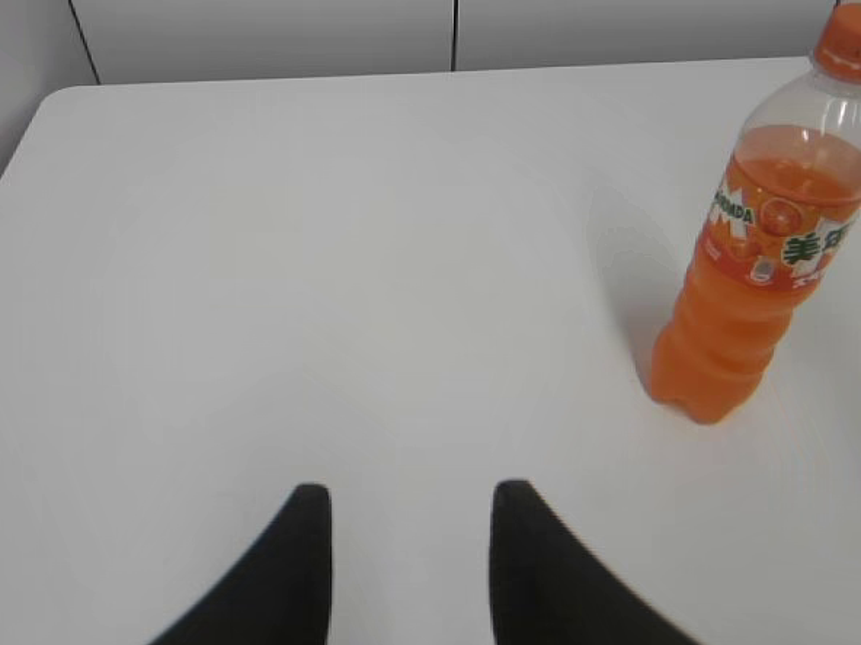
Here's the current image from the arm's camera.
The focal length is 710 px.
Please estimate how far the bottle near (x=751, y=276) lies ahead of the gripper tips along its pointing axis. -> Along where the gripper points, the separation between its tips and the bottle near (x=751, y=276) is 0.229 metres.
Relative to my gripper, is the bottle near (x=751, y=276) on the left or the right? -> Aligning the TCP with the bottle near (x=751, y=276) requires a shift to the right.
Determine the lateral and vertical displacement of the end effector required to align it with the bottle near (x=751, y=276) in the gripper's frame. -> The in-plane displacement from the gripper axis to the bottle near (x=751, y=276) amounts to 0.164 metres right and 0.025 metres down.
